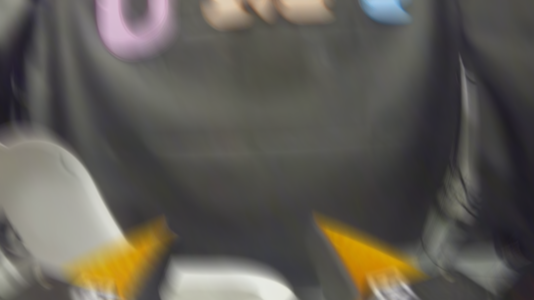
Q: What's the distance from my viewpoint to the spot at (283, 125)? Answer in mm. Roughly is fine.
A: About 722 mm
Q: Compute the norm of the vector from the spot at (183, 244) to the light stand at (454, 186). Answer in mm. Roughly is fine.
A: About 1055 mm
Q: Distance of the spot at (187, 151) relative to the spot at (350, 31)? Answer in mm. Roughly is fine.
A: About 641 mm
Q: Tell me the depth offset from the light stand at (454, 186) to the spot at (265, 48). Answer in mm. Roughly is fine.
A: About -165 mm
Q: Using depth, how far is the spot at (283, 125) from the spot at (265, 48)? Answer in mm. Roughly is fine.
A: About 255 mm
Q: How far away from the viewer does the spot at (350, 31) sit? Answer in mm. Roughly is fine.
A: About 678 mm
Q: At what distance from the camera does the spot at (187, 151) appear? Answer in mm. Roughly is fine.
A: About 743 mm
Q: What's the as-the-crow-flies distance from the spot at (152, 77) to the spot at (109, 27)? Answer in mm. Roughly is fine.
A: About 301 mm
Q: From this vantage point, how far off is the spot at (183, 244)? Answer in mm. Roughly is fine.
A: About 808 mm
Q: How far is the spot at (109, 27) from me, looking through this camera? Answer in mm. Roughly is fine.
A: About 687 mm
